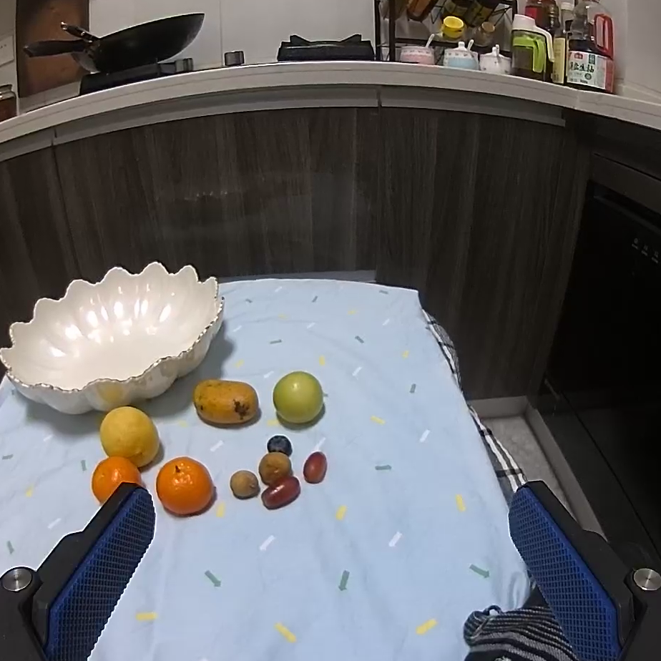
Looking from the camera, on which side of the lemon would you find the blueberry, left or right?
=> Right
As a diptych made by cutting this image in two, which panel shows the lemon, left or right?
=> Left
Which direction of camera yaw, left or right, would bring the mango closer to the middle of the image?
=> Left
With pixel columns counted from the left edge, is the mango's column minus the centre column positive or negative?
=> Negative
